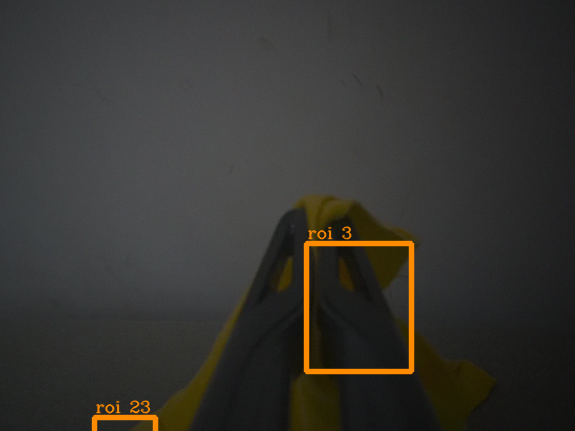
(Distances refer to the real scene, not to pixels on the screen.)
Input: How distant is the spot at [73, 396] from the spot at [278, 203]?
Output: about 27.4 centimeters
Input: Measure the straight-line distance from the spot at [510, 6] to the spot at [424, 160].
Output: about 16.6 centimeters
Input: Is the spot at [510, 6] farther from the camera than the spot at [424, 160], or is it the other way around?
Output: the spot at [424, 160]
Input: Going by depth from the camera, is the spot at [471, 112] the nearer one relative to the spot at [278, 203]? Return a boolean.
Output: true
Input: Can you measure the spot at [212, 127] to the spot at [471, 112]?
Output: about 26.7 centimeters
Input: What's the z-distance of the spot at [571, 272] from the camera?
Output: about 53.4 centimeters
